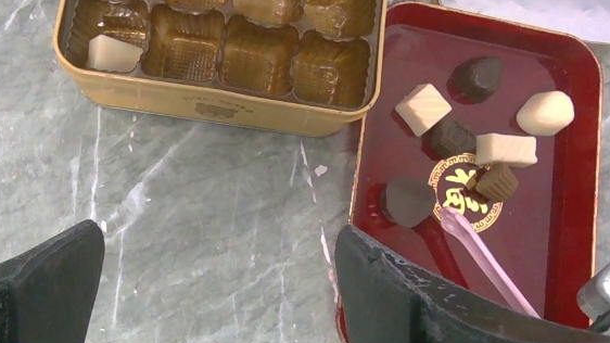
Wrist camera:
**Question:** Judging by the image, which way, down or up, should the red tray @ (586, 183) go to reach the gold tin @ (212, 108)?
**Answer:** Up

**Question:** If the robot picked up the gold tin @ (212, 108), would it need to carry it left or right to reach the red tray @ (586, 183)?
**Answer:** Right

